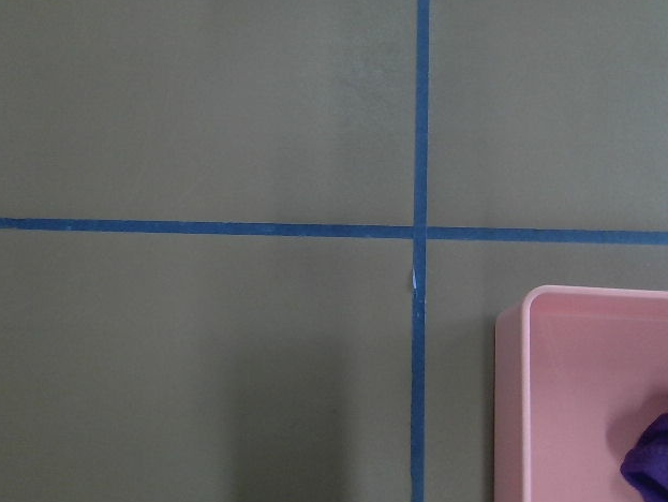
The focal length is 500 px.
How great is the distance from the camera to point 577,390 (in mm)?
365

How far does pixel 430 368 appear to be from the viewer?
37.7 centimetres

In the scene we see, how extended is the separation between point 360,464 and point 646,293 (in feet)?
0.743

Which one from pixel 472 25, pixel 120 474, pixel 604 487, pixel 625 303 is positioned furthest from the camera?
pixel 472 25

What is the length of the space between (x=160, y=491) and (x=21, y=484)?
0.372ft

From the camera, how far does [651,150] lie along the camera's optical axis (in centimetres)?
38.9

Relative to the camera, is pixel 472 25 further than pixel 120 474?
Yes

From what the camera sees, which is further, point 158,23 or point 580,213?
point 158,23

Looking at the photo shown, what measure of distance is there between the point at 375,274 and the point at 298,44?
0.685ft

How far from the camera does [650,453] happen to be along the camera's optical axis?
12.62 inches

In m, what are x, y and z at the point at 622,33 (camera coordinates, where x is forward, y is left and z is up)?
(0.405, -0.237, 0.178)

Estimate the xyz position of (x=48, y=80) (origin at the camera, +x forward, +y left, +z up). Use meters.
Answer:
(0.440, 0.254, 0.151)

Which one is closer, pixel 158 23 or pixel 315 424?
pixel 315 424

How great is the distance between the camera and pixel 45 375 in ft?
1.314

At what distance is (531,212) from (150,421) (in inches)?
13.38

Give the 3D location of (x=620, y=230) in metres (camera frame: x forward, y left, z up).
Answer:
(0.382, -0.221, 0.016)

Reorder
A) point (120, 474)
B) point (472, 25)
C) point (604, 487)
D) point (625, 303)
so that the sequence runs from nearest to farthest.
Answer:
point (625, 303) → point (604, 487) → point (120, 474) → point (472, 25)

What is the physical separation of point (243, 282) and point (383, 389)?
5.43 inches

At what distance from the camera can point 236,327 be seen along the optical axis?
0.394 metres

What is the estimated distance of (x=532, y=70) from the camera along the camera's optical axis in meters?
0.406

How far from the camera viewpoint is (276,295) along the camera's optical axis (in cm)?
39.5

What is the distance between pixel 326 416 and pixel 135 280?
0.620 feet

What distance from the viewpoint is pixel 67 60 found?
442 millimetres
